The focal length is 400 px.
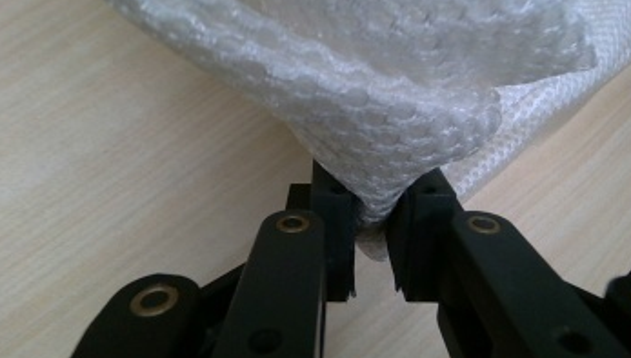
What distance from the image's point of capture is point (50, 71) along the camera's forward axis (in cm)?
13.9

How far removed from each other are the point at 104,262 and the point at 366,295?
8.7 centimetres

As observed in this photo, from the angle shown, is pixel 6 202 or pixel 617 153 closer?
pixel 6 202

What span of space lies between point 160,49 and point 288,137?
0.184 ft

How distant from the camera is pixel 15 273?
128mm

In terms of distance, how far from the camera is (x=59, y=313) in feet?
0.417

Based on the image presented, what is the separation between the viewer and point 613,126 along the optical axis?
0.167 meters

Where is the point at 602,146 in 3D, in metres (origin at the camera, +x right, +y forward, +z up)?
(0.126, 0.164, 0.014)

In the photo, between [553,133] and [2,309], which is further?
[553,133]

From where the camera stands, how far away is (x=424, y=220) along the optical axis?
3.16 inches

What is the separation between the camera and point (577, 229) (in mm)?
155

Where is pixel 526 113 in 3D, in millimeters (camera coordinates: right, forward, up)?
(79, 142, 24)

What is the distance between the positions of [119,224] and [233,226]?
0.037 m

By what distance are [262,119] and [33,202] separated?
0.078 meters

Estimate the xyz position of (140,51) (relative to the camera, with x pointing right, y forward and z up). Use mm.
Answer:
(-63, 144, 46)

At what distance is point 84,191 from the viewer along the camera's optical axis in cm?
13.4

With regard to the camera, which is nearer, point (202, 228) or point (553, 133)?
point (202, 228)

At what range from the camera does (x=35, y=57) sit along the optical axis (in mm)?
139

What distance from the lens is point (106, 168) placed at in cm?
13.6

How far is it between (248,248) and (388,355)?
0.201ft
